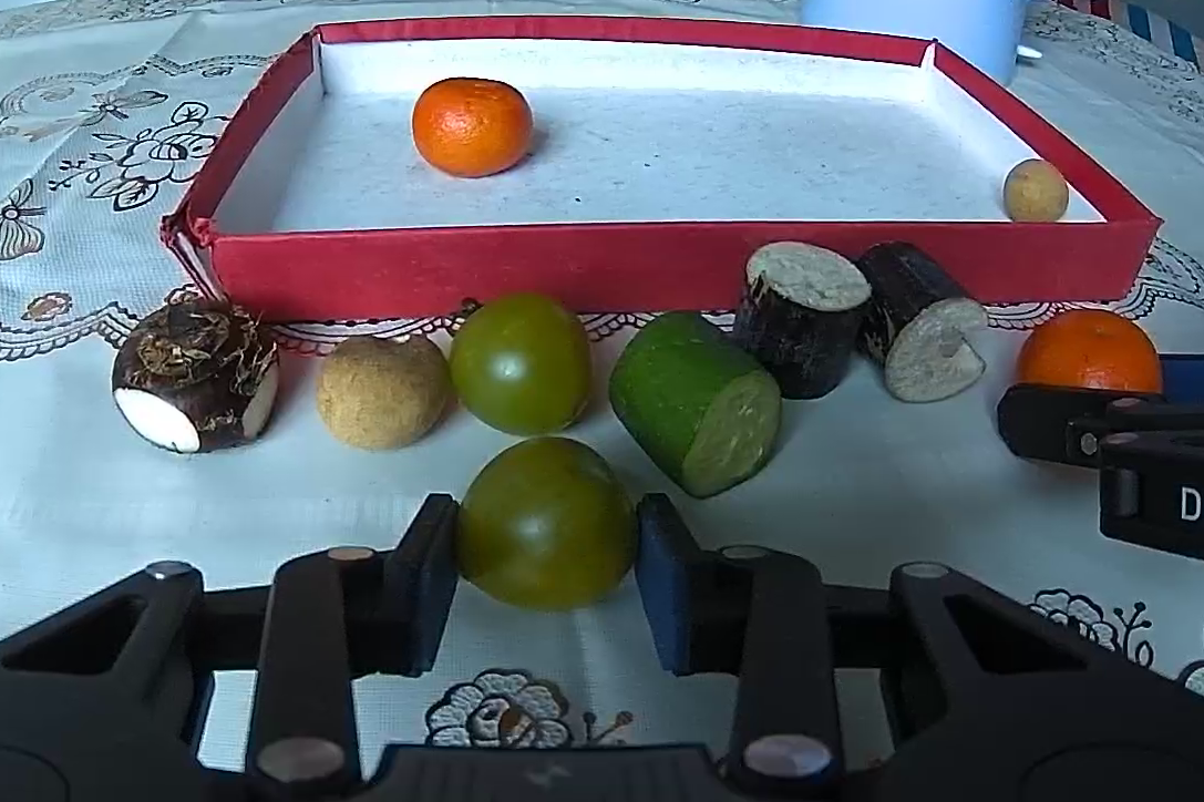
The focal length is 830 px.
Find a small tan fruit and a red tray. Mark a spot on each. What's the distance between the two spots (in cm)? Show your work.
Small tan fruit: at (381, 391), depth ~ 18.2 cm
Red tray: at (667, 271), depth ~ 22.5 cm
Offset across the image ~ 7.5 cm
Depth offset = 22.5 - 18.2 = 4.3 cm
Total distance = sqrt(offset across the image**2 + depth offset**2) = sqrt(7.5**2 + 4.3**2) = 8.6 cm
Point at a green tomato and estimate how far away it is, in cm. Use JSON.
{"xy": [547, 521], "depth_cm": 13.8}
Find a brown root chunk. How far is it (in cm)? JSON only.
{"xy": [196, 374], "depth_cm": 18.0}
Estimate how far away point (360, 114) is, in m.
0.35
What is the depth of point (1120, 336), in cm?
18.1
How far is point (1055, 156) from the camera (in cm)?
29.4
